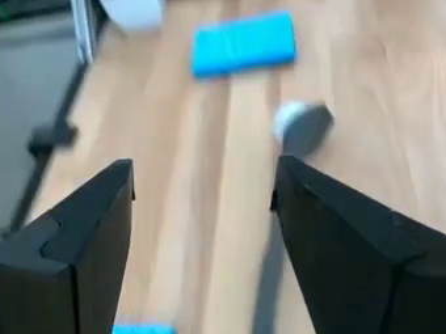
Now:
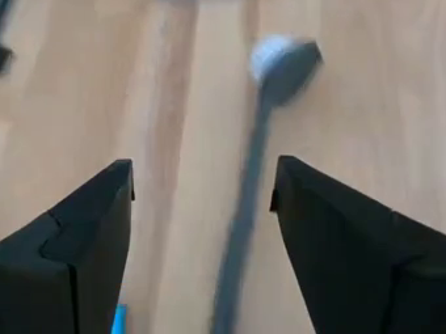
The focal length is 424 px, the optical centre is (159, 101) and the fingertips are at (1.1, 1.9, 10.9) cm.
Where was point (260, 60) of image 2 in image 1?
[280, 122]
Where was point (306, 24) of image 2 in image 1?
[320, 94]
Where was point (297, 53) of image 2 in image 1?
[309, 113]
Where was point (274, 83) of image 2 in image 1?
[292, 138]
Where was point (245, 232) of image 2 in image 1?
[276, 265]
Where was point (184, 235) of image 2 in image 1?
[224, 270]
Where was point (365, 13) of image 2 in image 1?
[371, 85]
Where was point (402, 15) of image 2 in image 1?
[402, 83]
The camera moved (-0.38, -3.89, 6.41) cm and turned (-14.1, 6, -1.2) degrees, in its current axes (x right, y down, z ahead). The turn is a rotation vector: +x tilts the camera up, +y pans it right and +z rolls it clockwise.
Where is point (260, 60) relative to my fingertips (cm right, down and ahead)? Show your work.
Match in image 1: (280, 122)
Lens distortion: small
Corrected for the turn = (280, 122) rotated by (14.1, -6, 1.2) degrees = (235, 19)
Shift in y = 19 - 60 = -41 px
Pixels from centre = 19 - 101 = -82 px
Depth = (focal length * move down - pixels from centre * move ahead) / shift = (424 * (-3.89) - (-82) * 6.41) / (-41) = (-1649.36 - (-525.62)) / (-41) = -1123.74 / (-41) = 27.4 cm
Right of the camera = (x - centre x) * depth / focal length = (260 - 159) * 27.4 / 424 = 6.5 cm
Down from the camera = (y - centre y) * depth / focal length = (60 - 101) * 27.4 / 424 = -2.6 cm
Offset = (right, down, depth) - fingertips = (6.5, -2.6, 27.4) - (1.1, 1.9, 10.9) = (5.4, -4.5, 16.5) cm
Is that point where the fingertips would close? no
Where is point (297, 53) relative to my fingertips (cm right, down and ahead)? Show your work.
Match in image 1: (309, 113)
Lens distortion: small
Corrected for the turn = (309, 113) rotated by (14.1, -6, 1.2) degrees = (264, 11)
Shift in y = 11 - 53 = -42 px
Pixels from centre = 11 - 101 = -90 px
Depth = (focal length * move down - pixels from centre * move ahead) / shift = (424 * (-3.89) - (-90) * 6.41) / (-42) = (-1649.36 - (-576.9)) / (-42) = -1072.46 / (-42) = 25.5 cm
Right of the camera = (x - centre x) * depth / focal length = (297 - 159) * 25.5 / 424 = 8.3 cm
Down from the camera = (y - centre y) * depth / focal length = (53 - 101) * 25.5 / 424 = -2.9 cm
Offset = (right, down, depth) - fingertips = (8.3, -2.9, 25.5) - (1.1, 1.9, 10.9) = (7.2, -4.8, 14.6) cm
Is that point where the fingertips would close? no
